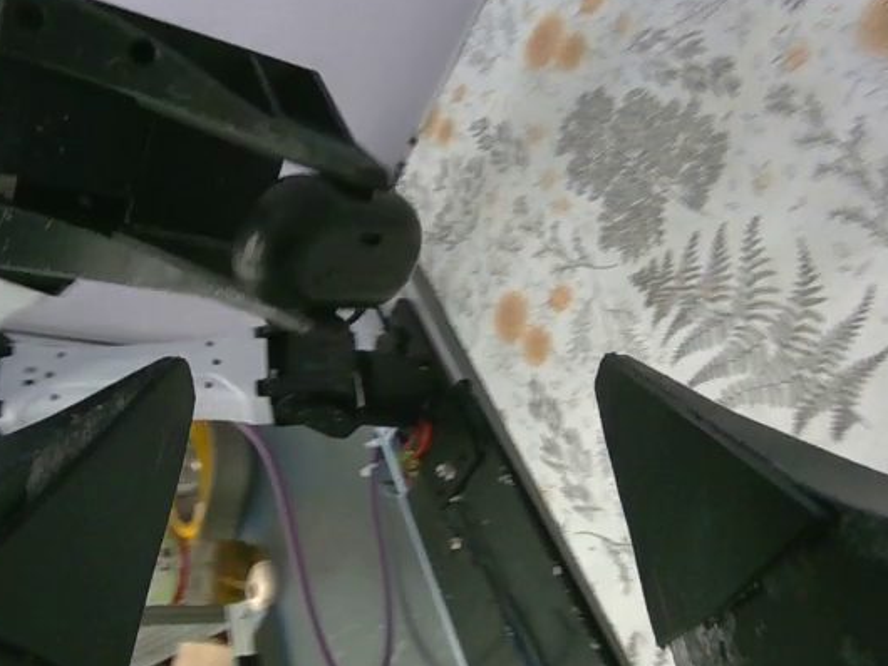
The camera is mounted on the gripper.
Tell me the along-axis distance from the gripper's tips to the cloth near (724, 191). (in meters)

0.211 m ahead.

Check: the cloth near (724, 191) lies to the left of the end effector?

No.

